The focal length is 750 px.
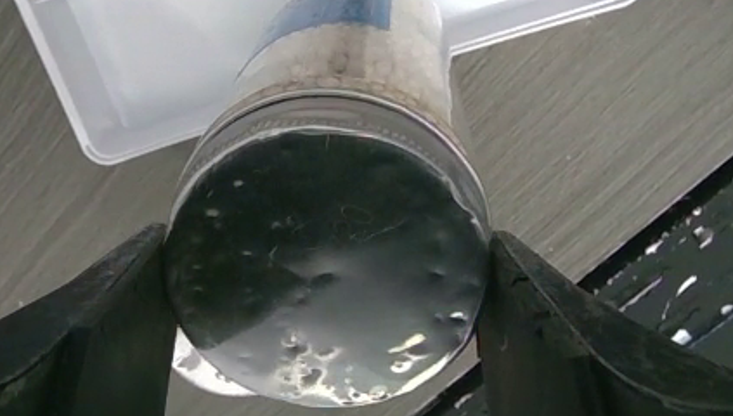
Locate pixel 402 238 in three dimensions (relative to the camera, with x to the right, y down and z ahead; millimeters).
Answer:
(6, 5, 124)

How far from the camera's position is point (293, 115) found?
0.122 meters

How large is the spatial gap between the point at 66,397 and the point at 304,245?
50mm

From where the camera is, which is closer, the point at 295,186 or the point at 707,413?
the point at 707,413

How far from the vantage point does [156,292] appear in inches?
4.80

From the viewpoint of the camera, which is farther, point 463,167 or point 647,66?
point 647,66

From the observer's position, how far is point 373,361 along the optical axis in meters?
0.134

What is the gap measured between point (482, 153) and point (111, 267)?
297 millimetres

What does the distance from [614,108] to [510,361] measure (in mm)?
297

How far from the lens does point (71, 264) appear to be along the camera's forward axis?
433mm

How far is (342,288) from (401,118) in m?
0.030

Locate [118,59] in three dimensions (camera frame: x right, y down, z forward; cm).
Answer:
(-12.8, -7.6, 37.6)

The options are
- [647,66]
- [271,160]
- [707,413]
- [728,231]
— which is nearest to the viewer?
[707,413]

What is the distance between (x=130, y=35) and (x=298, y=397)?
0.928 feet

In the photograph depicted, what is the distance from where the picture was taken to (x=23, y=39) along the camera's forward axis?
1.240 ft

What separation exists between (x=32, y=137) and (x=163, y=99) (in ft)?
0.266

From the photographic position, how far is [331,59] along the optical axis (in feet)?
0.472

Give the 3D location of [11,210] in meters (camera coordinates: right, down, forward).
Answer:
(-0.203, 0.001, 0.420)

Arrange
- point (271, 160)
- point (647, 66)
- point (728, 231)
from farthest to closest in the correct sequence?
point (728, 231) → point (647, 66) → point (271, 160)

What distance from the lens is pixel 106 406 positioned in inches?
3.80

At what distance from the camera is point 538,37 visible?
36.5cm

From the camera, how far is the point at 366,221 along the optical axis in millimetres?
122

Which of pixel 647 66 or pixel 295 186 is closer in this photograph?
pixel 295 186
